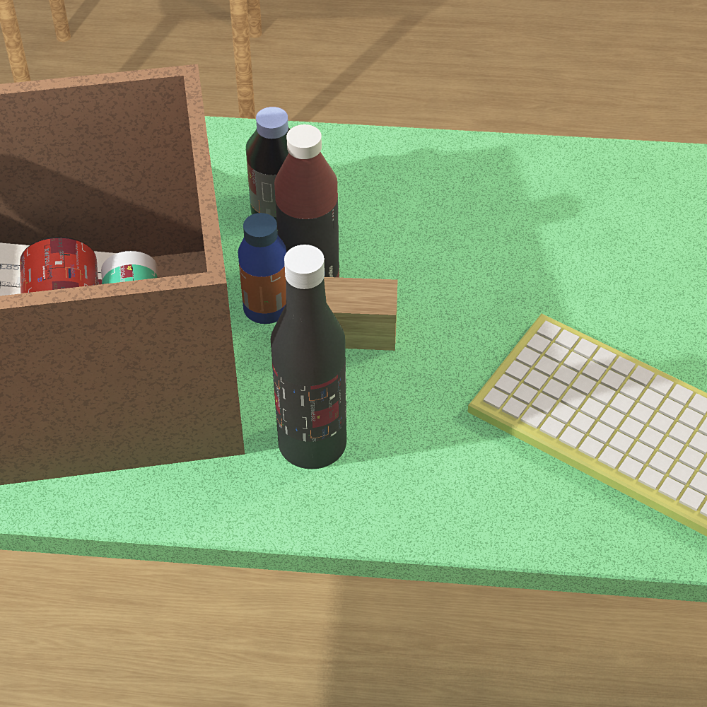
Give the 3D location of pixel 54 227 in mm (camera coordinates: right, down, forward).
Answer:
(-280, -118, 1372)

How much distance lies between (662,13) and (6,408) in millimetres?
2121

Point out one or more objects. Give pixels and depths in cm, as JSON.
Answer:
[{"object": "block", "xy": [364, 310], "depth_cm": 131.3}]

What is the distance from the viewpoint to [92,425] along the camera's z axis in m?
1.211

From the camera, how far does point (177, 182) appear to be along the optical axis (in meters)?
1.352

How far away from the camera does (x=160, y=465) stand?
126.6cm

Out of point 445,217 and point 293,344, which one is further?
point 445,217

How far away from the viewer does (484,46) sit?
9.478 feet

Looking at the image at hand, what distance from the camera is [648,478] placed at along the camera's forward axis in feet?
4.047

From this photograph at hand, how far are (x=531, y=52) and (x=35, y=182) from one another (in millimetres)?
1731

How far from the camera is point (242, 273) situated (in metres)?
1.331

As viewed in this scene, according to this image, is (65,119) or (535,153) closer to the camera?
(65,119)

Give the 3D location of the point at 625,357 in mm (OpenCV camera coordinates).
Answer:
(245, 4, 1322)

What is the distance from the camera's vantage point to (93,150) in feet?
4.291

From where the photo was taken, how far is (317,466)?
1261 millimetres

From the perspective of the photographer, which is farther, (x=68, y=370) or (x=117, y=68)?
(x=117, y=68)

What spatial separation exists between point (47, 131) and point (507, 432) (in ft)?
1.577

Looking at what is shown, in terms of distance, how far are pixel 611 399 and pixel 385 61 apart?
1.690m
